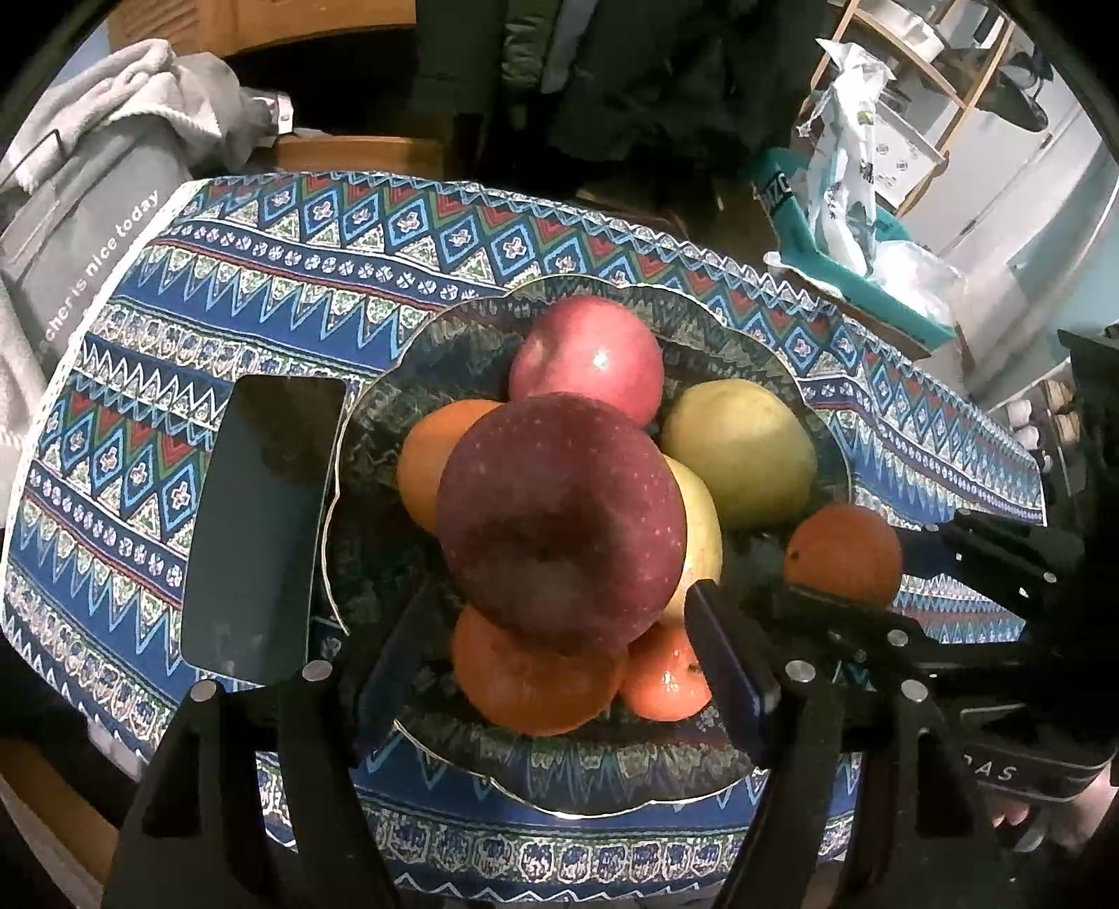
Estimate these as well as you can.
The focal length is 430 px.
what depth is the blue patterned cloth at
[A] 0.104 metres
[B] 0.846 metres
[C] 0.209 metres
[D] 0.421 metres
C
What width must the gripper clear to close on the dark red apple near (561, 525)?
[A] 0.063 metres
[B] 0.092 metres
A
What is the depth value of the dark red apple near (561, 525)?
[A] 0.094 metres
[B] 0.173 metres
A
